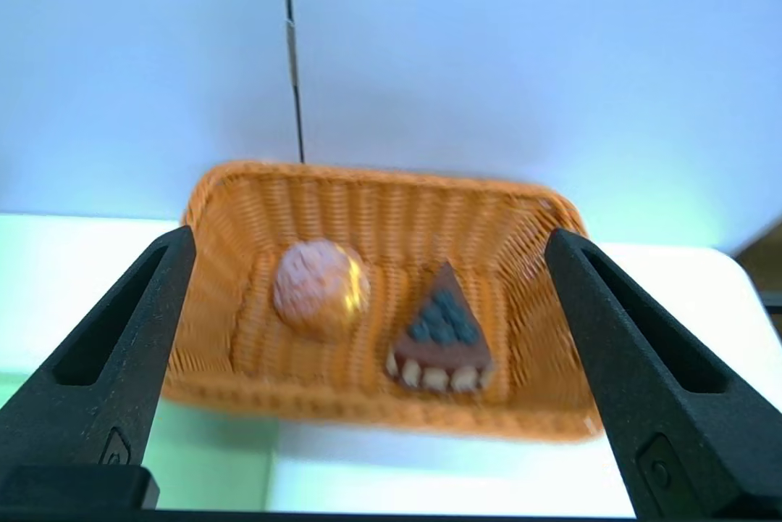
the bun seen at (318,288) ↔ the slice seen at (442,338) distance ... 9.3 centimeters
depth order the basket vs the bun - farther ... the basket
width of the bun in scene ... 7.3 centimeters
